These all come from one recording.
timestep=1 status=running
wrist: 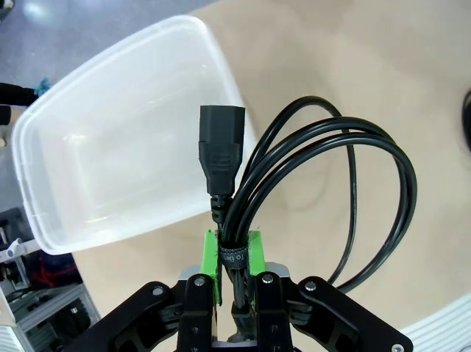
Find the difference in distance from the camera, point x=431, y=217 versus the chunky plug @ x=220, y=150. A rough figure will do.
20 cm
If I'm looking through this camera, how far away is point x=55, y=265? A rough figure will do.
134 cm
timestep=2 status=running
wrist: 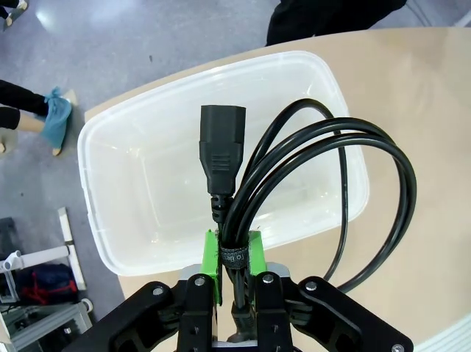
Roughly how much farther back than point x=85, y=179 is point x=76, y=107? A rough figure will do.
111 cm
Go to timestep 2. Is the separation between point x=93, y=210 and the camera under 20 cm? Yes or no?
no
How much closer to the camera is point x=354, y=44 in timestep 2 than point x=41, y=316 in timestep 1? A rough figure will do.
53 cm
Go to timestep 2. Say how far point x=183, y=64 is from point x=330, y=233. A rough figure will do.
130 cm
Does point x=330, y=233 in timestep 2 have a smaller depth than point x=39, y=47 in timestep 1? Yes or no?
yes
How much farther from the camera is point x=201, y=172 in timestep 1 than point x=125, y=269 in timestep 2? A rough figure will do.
7 cm
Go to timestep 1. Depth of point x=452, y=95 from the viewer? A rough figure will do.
30 cm
